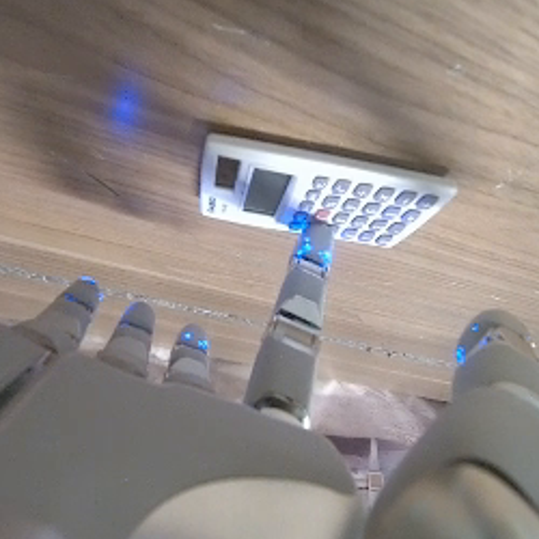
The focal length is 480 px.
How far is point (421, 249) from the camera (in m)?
0.223
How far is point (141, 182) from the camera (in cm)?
19.6
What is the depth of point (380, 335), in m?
0.404
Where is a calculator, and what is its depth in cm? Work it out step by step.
Location: (272, 186)
Edges: (202, 173), (433, 215)
Size in pixels = sqrt((433 - 202)^2 + (215 - 173)^2) = 235 px
True size: about 8.2 cm
Distance from the camera = focal length * true size / size in pixels = 480 * 8.2 / 235 = 16.7 cm
